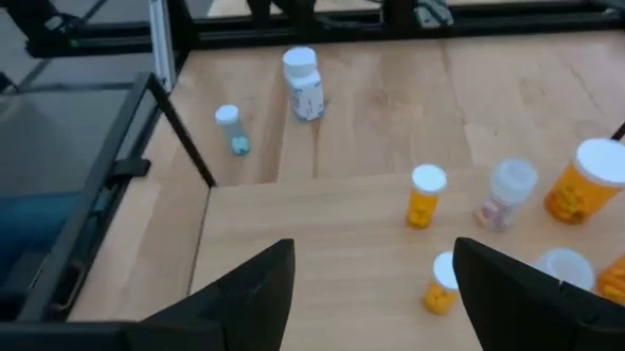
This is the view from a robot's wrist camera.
Does the white cap at (608, 162) fail to be nearer the camera than the translucent cap at (300, 63)?
Answer: No
With pixel x growing to the right, is the gripper's x-coordinate smaller or larger than the white cap at (608, 162)'s in the camera image?
Answer: Smaller
If the camera pans left, will the white cap at (608, 162) drift toward the middle of the frame?
Answer: No
